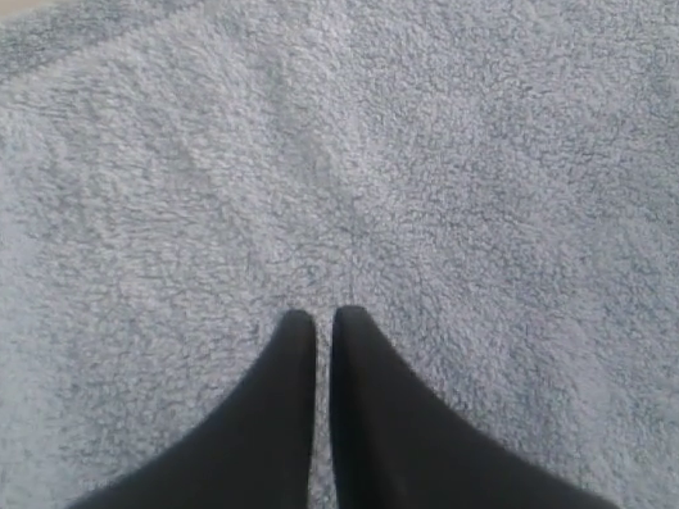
Please compare point (470, 132) and point (19, 363) and say which is nearer to the camera.

Point (19, 363)

How far does the fluffy towel at (430, 128) sit from point (297, 445), in centimeters?

14.7 centimetres

What's the camera's distance to the fluffy towel at (430, 128), in centimeters?

20.2 centimetres

Compare the depth of point (297, 445) and point (58, 250); which is closer to the camera?

Point (297, 445)

Please compute the straight-line distance between point (19, 363) and point (470, 132). Measure in centimeters.

14.6 centimetres

Is point (530, 266) nearer to the camera than point (128, 431), or the other way round?

Point (128, 431)

Give me the depth of point (13, 169). Measure in centimeters.

17.6 centimetres

